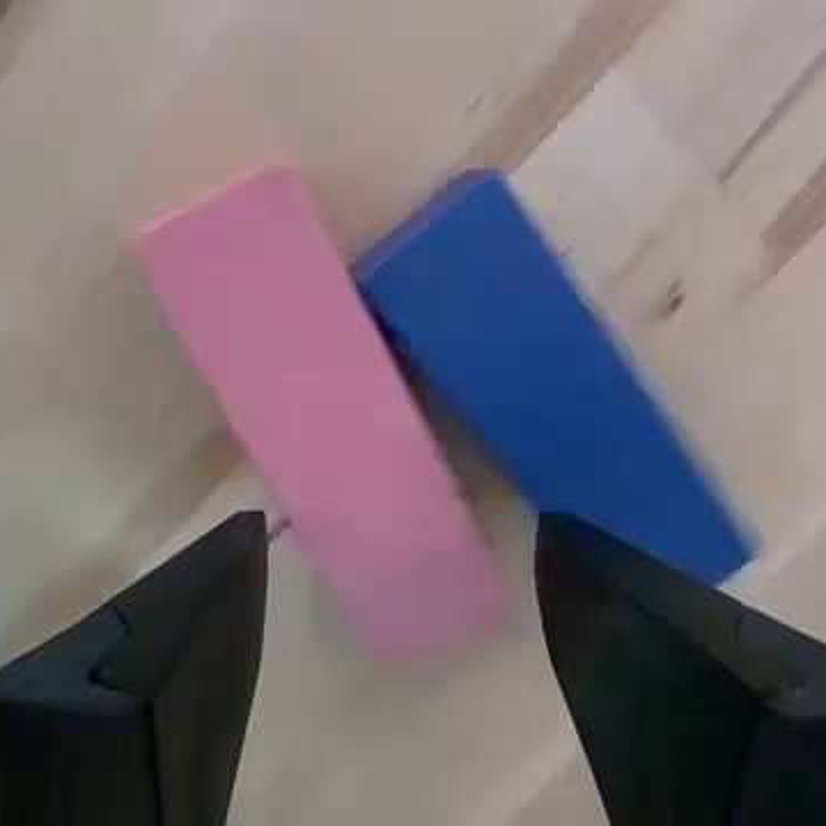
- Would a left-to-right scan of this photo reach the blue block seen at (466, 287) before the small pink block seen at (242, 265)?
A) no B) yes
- A
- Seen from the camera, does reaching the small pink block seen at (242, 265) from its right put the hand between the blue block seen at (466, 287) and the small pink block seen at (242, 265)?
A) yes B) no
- A
